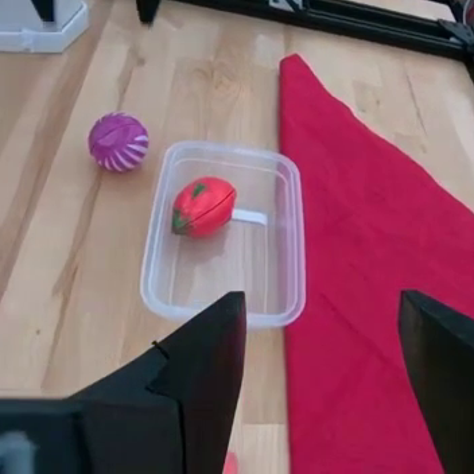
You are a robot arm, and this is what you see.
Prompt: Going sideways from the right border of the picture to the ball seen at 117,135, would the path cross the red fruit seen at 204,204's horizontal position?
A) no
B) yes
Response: B

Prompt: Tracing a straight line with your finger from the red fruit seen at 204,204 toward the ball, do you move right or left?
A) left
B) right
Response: A

